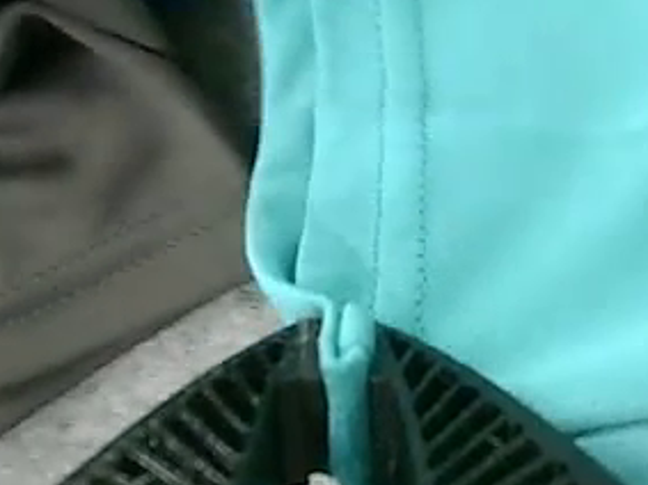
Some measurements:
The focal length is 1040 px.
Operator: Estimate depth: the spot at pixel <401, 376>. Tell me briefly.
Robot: Somewhere near 4.7 in.
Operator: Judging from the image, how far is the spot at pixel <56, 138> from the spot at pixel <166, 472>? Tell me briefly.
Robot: About 4.0 in, straight-line.
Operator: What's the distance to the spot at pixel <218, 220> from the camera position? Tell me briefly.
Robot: 7.4 in, roughly.
